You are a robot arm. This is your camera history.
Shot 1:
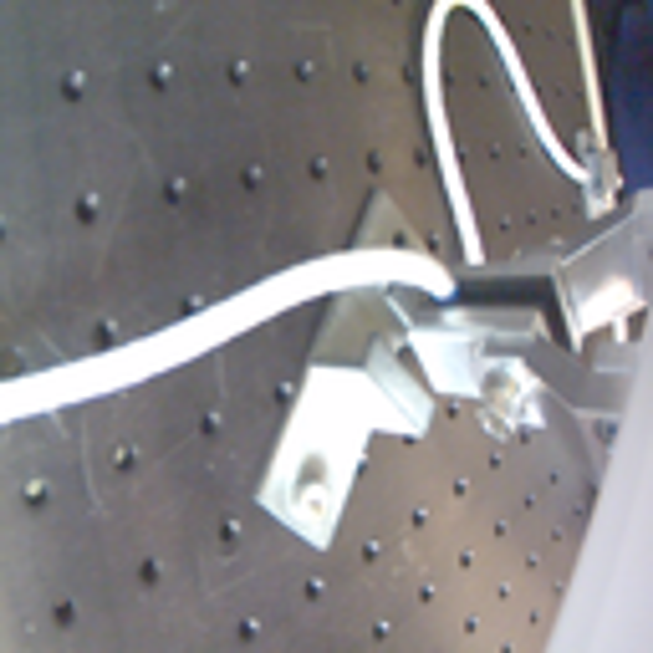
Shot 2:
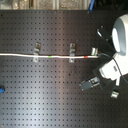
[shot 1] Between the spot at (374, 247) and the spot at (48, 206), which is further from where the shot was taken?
The spot at (374, 247)
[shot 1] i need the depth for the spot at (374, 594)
Approx. 179 mm
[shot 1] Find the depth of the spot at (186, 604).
Approx. 139 mm
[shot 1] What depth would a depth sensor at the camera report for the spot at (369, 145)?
Approx. 181 mm
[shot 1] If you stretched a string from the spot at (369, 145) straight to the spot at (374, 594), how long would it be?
Approx. 118 mm
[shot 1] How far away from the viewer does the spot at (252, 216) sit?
Approx. 154 mm
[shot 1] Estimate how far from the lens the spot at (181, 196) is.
Approx. 141 mm
